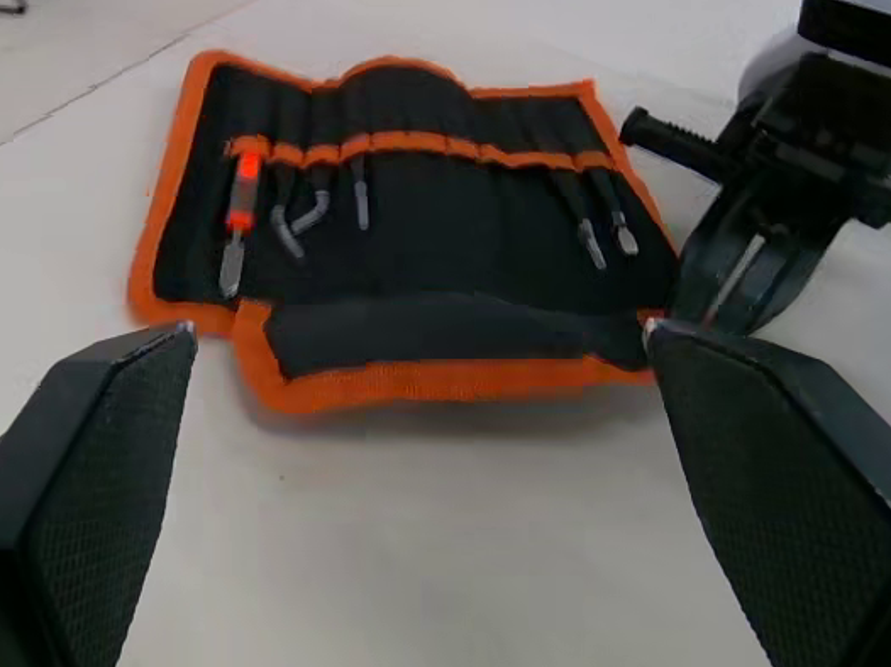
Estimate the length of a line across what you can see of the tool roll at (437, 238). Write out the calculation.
Physical size ~ 19.3 cm
Endpoints: (144, 230), (671, 246)
Size in pixels = sqrt((671 - 144)**2 + (246 - 230)**2) = 527 px
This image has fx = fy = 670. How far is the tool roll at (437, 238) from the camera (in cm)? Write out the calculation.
Distance = focal length * physical size / size in pixels = 670 * 19.3 / 527 = 24.5 cm
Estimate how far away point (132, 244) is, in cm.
23.1
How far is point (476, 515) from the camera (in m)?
0.169
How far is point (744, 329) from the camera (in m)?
0.198
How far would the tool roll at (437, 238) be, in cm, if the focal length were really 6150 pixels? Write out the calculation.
Distance = focal length * physical size / size in pixels = 6150 * 19.3 / 527 = 225.2 cm
